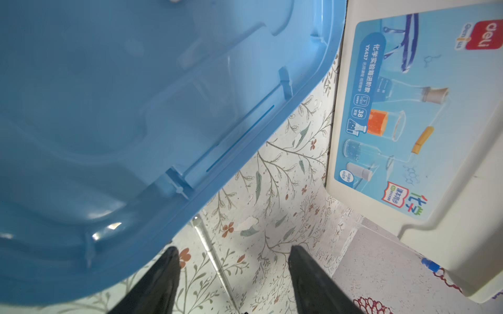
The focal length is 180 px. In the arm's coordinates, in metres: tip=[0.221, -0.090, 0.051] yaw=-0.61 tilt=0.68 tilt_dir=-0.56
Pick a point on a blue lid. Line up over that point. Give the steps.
Blue lid: at (149, 93)
Where the gripper would land: (195, 210)
Gap right in the image ~ -0.016 m
Gap up in the image ~ 0.075 m
Image right, in the arm's axes = (cos(yaw), sin(yaw)) = (cos(-0.61), sin(-0.61)) = (0.820, -0.573)
Image up, in the arm's axes = (-sin(yaw), cos(yaw)) = (0.573, 0.820)
Move = gap right * image right + gap up * image up = -0.016 * (0.820, -0.573) + 0.075 * (0.573, 0.820) = (0.030, 0.071) m
Goal = tip + move = (0.221, -0.090) + (0.030, 0.071) = (0.251, -0.019) m
Distance to move = sqrt(0.030**2 + 0.071**2) = 0.077 m
Lined up already (within 0.02 m)? 0.077 >= 0.02, so no
